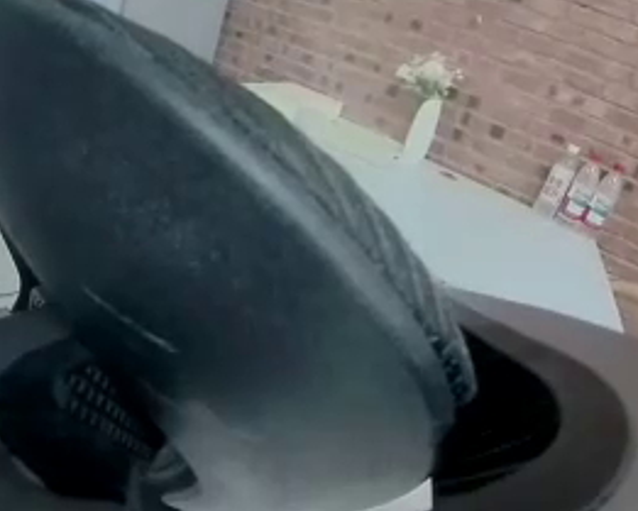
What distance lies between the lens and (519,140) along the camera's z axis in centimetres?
103.9

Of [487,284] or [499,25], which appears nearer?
[487,284]

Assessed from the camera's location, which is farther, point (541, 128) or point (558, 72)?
point (541, 128)

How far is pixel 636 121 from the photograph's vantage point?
85.2 cm

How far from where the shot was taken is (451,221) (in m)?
0.878

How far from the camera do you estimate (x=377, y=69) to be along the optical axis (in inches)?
45.16

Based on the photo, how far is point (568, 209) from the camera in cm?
99.2

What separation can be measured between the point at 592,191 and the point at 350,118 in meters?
0.826

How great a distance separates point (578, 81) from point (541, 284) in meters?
0.628

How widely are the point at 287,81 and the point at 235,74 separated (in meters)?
0.282

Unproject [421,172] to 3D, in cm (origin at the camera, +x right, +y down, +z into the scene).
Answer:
(30.9, -23.4, 107.6)

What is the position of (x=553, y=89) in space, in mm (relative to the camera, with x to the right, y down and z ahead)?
(713, -436, 924)

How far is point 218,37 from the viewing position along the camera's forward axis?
1.404 m

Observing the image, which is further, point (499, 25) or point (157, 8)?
point (157, 8)

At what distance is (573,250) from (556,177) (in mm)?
224

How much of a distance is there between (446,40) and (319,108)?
0.497 metres

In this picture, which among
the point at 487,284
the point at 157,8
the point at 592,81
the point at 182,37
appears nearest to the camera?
the point at 487,284

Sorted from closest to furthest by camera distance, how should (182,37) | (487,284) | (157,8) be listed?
(487,284) → (157,8) → (182,37)

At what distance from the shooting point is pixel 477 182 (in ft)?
3.782

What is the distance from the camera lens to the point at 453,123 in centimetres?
111.3

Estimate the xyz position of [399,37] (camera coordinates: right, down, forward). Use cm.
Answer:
(28.3, -69.8, 106.2)

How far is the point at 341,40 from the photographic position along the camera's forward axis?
1160 mm

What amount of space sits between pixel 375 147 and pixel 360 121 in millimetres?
195
